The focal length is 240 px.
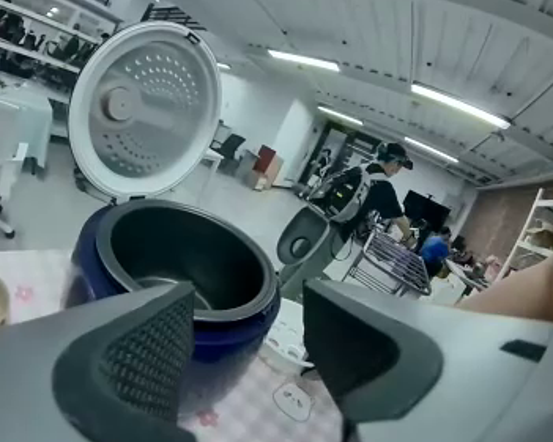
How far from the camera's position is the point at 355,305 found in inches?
3.19

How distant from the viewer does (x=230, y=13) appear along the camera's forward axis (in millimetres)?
2739

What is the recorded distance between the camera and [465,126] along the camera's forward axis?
3.368m

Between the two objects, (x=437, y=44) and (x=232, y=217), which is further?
(x=232, y=217)

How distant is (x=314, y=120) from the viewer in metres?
4.552

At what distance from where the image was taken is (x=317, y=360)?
98 mm

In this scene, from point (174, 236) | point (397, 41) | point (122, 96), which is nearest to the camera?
point (122, 96)

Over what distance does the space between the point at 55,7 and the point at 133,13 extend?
1121mm

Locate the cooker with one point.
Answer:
[174,277]

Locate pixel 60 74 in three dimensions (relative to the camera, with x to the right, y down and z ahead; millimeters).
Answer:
(-2736, -1737, 1900)

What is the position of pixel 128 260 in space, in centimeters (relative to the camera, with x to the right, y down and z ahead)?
(-22.1, 6.8, 32.7)

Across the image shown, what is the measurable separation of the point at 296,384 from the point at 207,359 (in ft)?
1.137

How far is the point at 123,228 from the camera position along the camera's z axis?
293 mm

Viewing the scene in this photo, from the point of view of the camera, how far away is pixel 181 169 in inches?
15.88

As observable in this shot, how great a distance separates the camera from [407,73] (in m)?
2.836

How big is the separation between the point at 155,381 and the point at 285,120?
4.622m

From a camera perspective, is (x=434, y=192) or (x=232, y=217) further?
(x=434, y=192)

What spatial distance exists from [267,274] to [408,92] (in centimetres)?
396.5
